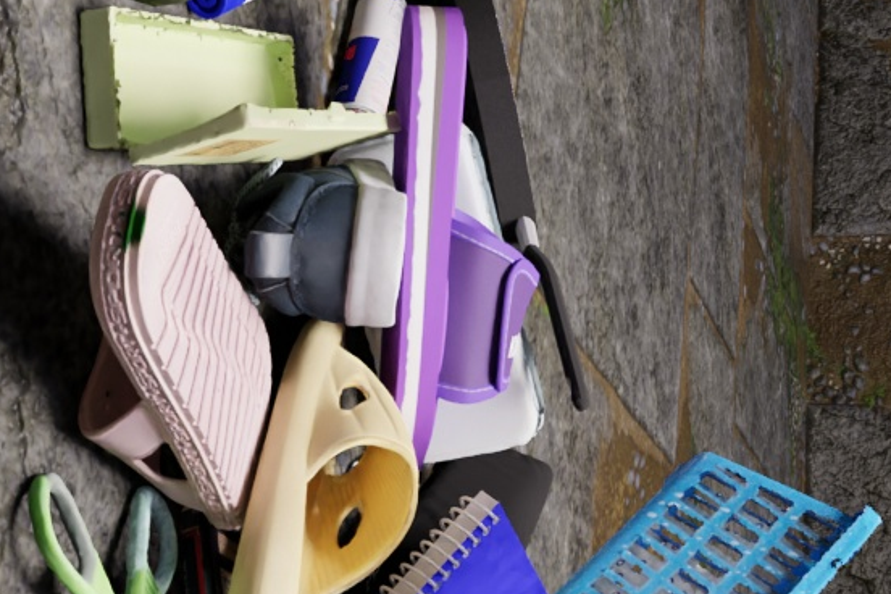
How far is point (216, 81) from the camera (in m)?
0.703
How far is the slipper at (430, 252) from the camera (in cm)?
83.3
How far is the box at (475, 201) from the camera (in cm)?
90.7
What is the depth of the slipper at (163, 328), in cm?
66.9
